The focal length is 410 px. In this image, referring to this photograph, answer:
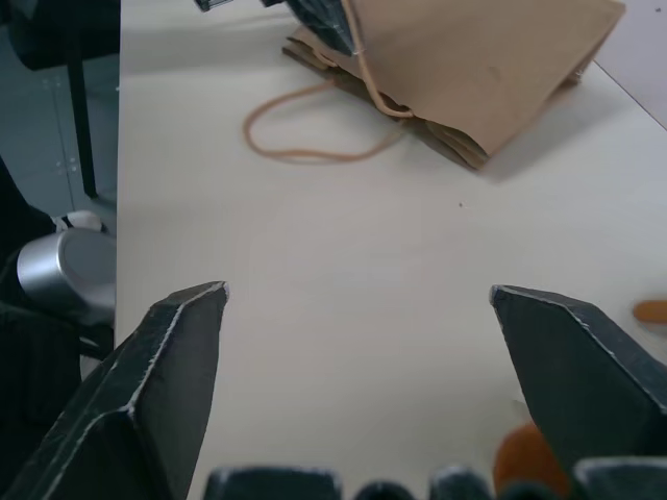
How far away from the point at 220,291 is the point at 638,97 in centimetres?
37.4

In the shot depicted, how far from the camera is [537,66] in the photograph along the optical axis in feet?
0.90

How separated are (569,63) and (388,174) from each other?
139 millimetres

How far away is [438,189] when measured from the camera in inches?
10.43

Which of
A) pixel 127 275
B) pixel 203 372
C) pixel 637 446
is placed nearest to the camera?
pixel 637 446

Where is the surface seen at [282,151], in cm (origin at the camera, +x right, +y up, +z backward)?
(-3.1, 6.8, -28.0)

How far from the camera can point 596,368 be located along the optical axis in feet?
0.21

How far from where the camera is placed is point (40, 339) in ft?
0.98

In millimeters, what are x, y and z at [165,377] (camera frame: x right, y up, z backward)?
(-25, -20, -64)

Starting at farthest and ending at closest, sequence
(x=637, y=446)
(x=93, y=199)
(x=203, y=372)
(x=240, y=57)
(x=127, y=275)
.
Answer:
(x=93, y=199), (x=240, y=57), (x=127, y=275), (x=203, y=372), (x=637, y=446)

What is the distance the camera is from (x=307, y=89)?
317mm

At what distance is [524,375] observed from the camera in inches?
3.46

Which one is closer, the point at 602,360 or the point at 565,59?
the point at 602,360

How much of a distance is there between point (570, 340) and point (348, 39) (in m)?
0.22

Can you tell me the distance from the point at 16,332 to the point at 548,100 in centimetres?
42.8

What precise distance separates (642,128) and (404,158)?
185 millimetres

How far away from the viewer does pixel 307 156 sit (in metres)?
0.28

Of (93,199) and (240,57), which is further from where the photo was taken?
(93,199)

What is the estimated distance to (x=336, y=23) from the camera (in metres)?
0.23

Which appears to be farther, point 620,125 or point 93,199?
point 93,199

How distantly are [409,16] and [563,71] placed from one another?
4.87 inches

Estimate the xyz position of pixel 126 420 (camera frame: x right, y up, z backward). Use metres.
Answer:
(-0.027, -0.023, -0.055)

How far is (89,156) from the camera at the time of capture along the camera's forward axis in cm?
93.1
